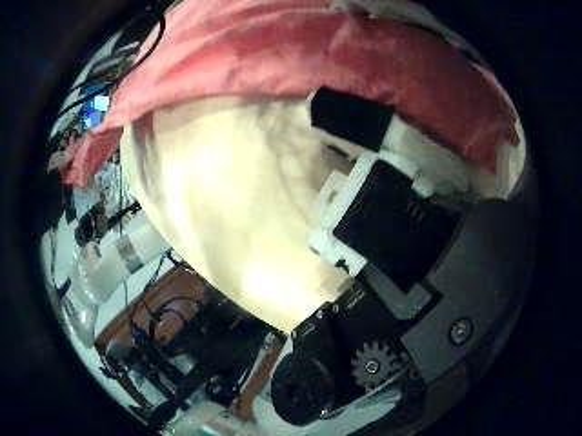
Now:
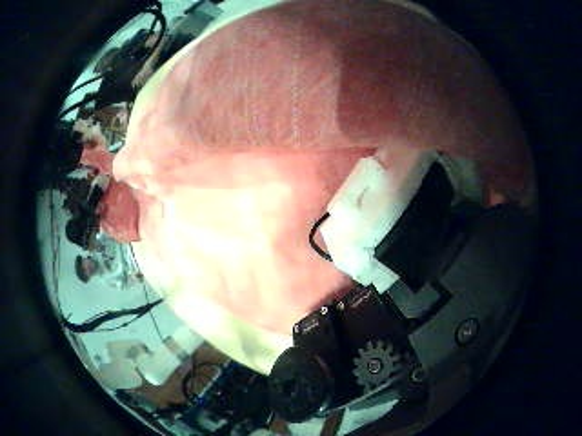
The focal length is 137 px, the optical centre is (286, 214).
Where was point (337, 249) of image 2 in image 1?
moved
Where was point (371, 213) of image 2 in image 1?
moved
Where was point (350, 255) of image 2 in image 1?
moved
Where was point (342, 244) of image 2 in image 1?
moved
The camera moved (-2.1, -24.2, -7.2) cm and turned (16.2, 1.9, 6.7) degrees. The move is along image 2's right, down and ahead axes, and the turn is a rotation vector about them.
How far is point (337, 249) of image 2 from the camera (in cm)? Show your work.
Match in image 1: it moved, so can't triangulate
Depth by eye ≈ 6.2 cm
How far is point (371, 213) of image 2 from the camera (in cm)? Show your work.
Match in image 1: it moved, so can't triangulate
Depth by eye ≈ 5.3 cm
